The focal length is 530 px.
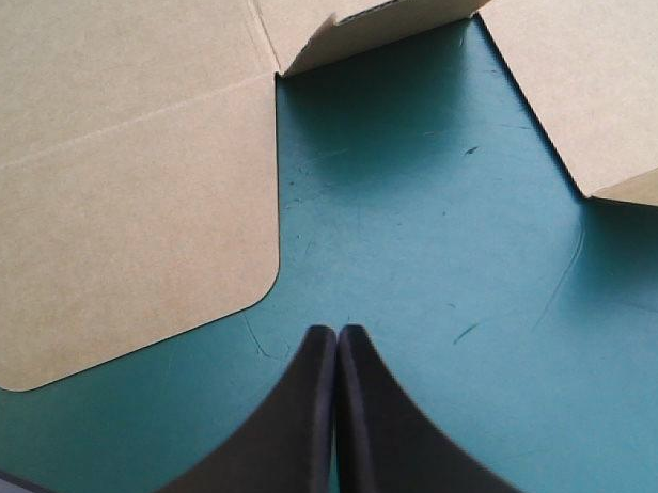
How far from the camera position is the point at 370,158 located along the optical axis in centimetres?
22.7

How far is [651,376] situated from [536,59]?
140mm

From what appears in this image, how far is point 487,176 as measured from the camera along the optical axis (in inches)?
8.75

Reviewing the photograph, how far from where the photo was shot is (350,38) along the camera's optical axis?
0.207 m

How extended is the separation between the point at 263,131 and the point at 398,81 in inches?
2.58

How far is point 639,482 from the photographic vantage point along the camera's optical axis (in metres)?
0.190

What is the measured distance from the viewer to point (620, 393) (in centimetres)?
19.8

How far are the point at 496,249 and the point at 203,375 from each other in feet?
0.413

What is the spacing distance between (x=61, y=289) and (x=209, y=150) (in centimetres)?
8.3

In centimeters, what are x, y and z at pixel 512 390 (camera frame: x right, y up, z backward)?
(6.8, -5.3, -20.0)

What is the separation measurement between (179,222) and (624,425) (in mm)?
187

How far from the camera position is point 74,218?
0.225 m

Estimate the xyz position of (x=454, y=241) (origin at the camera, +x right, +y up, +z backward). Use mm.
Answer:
(51, 2, -216)

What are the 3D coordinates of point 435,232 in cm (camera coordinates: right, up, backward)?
(4.4, 0.6, -21.7)

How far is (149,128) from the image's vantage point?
0.769 feet

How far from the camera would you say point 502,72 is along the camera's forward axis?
0.777 feet

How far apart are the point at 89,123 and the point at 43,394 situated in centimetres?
11.6

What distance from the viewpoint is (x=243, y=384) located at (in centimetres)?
20.4
